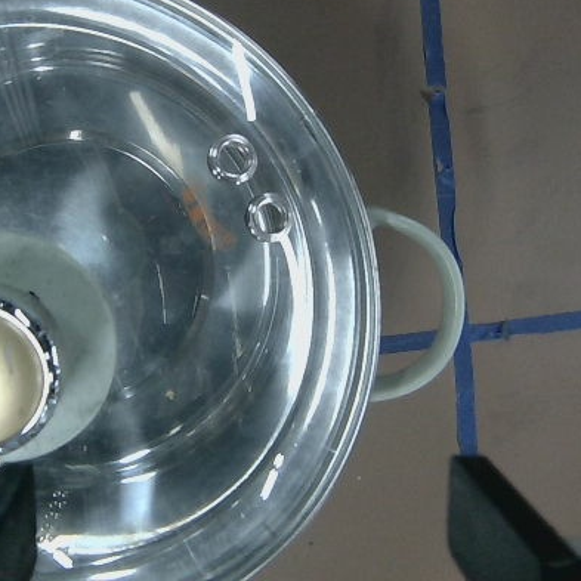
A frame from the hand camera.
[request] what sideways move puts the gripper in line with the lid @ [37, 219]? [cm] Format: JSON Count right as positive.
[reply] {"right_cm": -8.1}
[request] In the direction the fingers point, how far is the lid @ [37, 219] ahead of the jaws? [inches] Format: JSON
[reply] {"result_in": 6.3}
